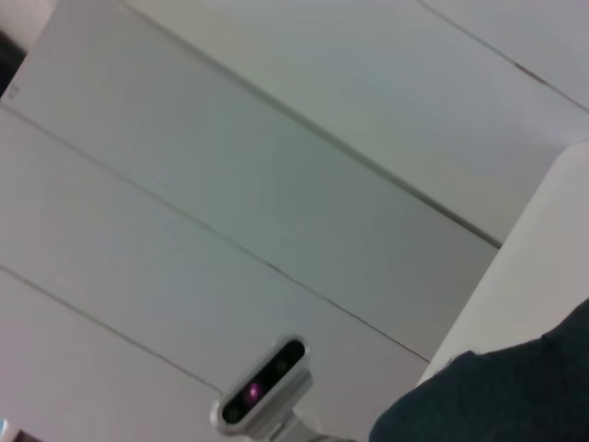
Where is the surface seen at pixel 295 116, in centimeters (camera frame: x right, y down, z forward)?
(-1.2, -27.7, 143.7)

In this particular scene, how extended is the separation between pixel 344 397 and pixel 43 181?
981mm

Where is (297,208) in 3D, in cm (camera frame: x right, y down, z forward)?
(-0.8, -4.0, 148.3)

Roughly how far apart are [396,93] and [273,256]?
69.9 centimetres

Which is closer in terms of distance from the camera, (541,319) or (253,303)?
(541,319)

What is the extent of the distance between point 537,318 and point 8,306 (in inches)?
53.31

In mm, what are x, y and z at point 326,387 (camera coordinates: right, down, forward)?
(70, 446, 1525)

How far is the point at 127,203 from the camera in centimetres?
146.8

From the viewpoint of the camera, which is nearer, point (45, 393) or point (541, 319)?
point (541, 319)

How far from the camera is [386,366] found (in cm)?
152.5

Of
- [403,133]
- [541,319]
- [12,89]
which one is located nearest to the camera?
[541,319]

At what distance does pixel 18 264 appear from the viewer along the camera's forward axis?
1.47m

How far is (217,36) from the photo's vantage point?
3.874ft

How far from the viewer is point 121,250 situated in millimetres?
1477

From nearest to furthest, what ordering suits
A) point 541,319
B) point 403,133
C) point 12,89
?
1. point 541,319
2. point 403,133
3. point 12,89

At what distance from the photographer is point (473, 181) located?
110.3 cm

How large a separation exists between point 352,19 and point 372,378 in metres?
1.05

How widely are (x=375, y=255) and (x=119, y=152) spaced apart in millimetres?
726

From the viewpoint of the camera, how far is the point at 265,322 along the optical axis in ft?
4.94

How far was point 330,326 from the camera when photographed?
4.960 ft

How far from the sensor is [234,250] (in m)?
1.49

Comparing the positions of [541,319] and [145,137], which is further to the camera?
[145,137]

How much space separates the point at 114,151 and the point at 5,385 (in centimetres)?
69.1
